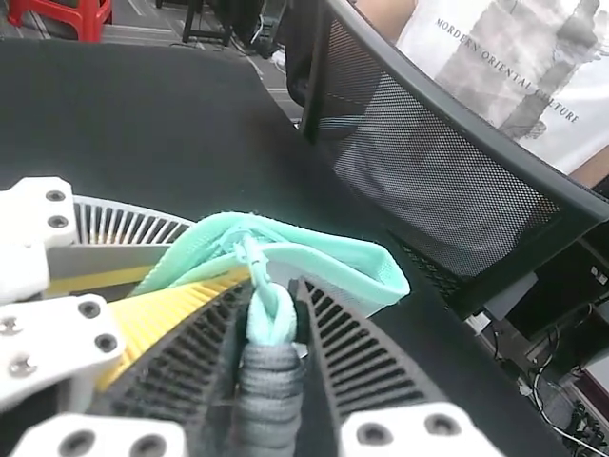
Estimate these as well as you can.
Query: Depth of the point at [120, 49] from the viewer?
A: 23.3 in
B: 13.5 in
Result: A
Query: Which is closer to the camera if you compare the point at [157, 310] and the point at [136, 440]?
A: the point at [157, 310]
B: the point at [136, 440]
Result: B
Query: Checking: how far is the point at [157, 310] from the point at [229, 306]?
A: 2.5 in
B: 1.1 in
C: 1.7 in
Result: B
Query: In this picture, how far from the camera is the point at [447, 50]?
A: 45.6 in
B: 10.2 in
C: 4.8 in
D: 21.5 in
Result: D
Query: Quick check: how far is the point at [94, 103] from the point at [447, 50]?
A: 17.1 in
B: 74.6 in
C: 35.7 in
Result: A
